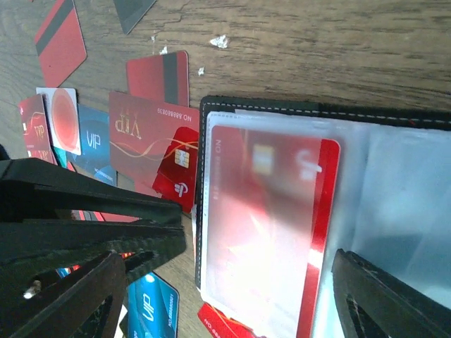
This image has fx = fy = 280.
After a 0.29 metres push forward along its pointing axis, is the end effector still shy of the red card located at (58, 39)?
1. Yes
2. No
2.
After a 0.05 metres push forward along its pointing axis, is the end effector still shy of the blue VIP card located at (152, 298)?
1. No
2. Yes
2.
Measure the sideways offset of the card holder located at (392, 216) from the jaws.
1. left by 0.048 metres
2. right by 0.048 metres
2.
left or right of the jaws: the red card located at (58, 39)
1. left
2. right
1.
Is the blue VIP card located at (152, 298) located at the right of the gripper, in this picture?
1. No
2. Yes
1.
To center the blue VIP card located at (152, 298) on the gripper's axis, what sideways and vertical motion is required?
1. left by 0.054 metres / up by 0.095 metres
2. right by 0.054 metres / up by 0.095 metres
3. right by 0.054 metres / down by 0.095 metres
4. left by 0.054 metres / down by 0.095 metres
4.
